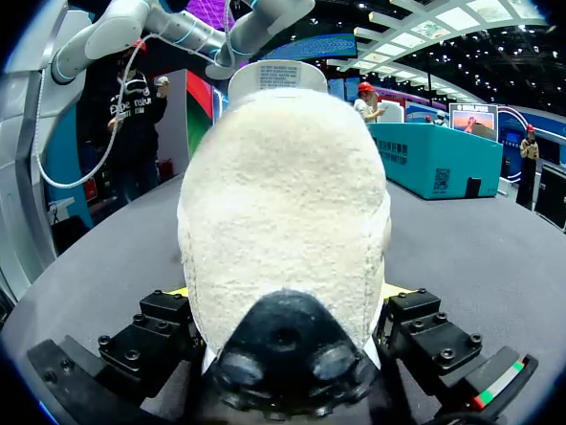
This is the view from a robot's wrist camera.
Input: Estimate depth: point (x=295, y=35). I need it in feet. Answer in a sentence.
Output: It's roughly 14.2 ft from the lens.
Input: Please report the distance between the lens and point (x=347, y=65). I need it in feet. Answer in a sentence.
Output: It's 18.2 ft away.
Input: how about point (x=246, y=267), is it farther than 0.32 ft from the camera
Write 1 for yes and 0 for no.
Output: 0
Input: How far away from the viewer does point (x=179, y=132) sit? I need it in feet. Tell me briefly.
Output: Close to 13.4 ft.
